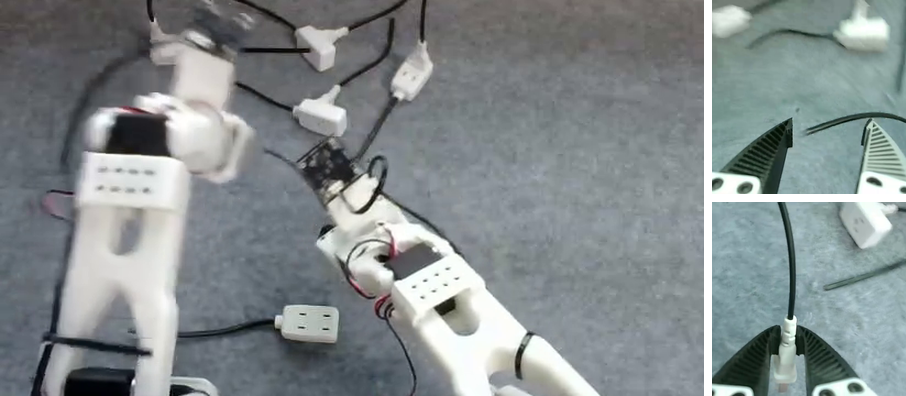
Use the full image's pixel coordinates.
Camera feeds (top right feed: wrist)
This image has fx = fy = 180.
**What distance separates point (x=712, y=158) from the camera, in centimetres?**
24.9 cm

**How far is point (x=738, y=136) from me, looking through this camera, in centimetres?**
24.8 cm

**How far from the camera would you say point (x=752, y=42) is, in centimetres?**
25.6 cm

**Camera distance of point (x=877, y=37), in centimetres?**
23.5 cm

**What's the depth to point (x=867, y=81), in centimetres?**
23.6 cm

